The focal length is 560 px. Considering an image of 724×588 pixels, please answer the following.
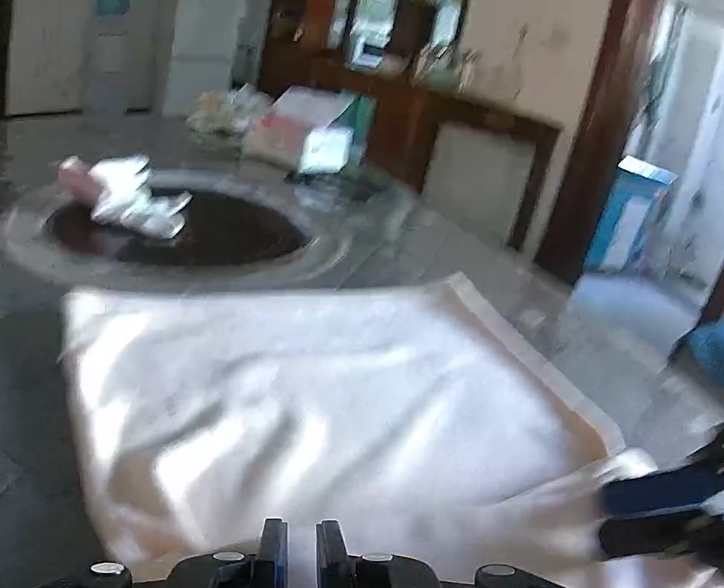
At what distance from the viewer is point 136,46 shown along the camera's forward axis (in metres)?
3.701

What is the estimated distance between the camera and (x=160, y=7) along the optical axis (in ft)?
11.958

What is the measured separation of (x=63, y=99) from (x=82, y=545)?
4413 millimetres

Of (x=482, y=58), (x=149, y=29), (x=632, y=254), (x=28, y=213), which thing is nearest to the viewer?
(x=28, y=213)

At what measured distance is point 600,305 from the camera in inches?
104.42

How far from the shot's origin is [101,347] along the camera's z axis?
0.863ft

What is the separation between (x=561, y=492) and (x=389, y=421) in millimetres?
94

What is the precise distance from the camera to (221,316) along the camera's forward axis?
328 mm

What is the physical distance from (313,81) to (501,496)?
7.591 feet

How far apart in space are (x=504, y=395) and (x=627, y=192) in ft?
9.387

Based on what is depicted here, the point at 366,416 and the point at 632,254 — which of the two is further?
the point at 632,254

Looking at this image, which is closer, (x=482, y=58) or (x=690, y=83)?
(x=482, y=58)

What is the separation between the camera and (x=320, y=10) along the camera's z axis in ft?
12.735

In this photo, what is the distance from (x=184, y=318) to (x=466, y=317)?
0.651ft

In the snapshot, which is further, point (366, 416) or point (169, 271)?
point (169, 271)

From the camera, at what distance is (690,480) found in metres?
0.209

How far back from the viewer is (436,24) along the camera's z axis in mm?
3040

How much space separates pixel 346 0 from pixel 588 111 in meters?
2.569

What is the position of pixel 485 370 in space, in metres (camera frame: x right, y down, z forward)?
(0.079, 0.047, 0.347)

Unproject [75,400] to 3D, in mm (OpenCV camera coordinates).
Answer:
(-131, 45, 226)

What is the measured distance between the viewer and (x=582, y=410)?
0.317 m

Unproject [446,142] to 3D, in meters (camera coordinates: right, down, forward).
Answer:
(0.441, -0.789, 2.768)

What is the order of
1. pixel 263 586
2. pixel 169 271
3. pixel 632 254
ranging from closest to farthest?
pixel 263 586 → pixel 169 271 → pixel 632 254
